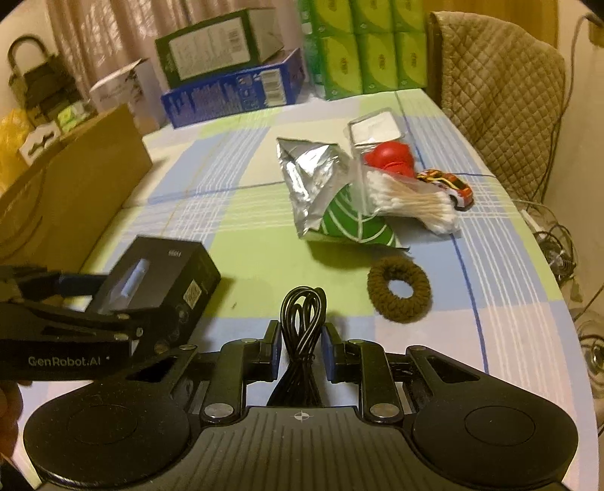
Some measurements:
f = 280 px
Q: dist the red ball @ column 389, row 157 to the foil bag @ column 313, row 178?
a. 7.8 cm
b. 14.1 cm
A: a.
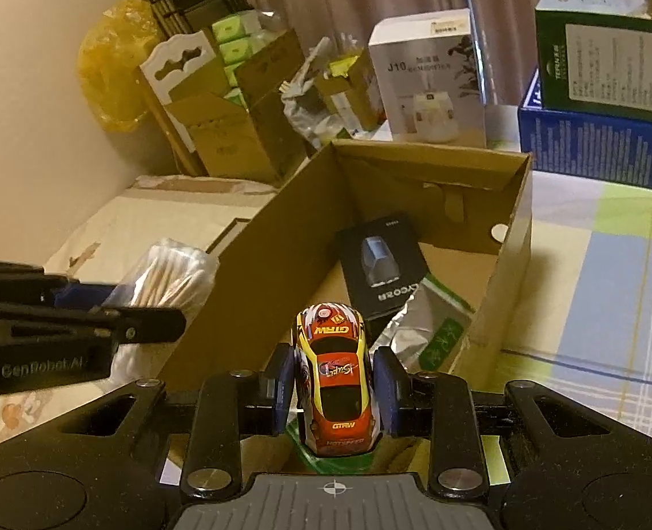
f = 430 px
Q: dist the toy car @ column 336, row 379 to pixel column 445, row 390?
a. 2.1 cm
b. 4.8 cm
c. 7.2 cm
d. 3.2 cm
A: b.
